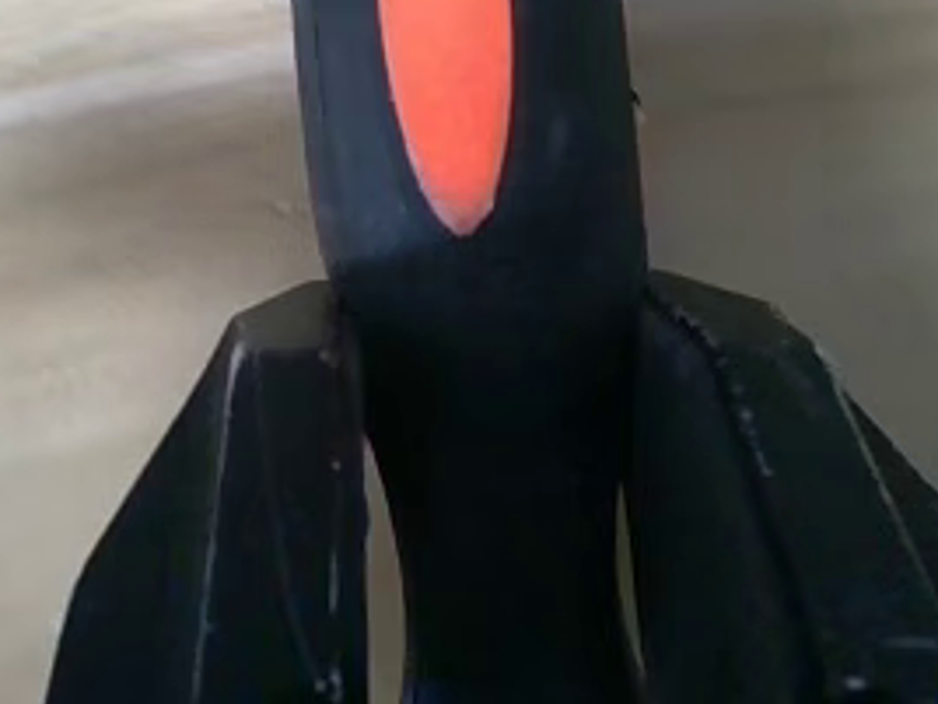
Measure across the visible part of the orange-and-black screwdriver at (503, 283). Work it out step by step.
True size ≈ 2.1 cm
Edges: (342, 301), (645, 269)
Size in pixels = √((645 − 342)² + (301 − 269)²) = 305 px
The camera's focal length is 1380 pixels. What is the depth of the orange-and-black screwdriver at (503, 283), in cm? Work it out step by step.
Depth = focal length × true size / size in pixels = 1380 × 2.1 / 305 = 9.5 cm
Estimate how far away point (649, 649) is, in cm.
9.0
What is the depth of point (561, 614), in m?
0.091
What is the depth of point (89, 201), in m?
0.126
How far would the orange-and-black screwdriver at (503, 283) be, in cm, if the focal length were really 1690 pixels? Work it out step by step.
Depth = focal length × true size / size in pixels = 1690 × 2.1 / 305 = 11.6 cm
